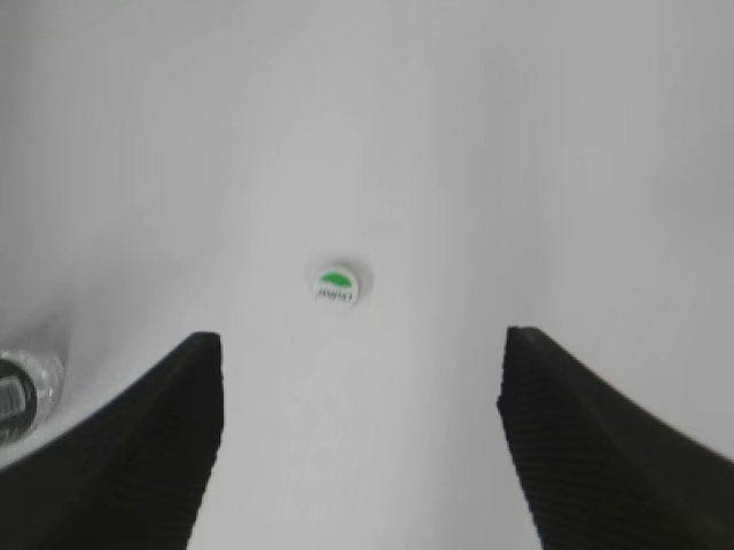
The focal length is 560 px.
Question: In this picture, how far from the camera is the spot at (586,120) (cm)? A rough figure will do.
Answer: Looks like 36cm.

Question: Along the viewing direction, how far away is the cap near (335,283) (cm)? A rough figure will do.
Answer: Its depth is about 36cm.

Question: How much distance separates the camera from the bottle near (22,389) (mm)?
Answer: About 345mm from the camera.

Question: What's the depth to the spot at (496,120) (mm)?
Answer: 367mm.

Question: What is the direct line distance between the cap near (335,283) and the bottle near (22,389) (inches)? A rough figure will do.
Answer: ~8in

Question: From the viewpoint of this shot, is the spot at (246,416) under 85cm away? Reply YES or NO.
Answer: YES

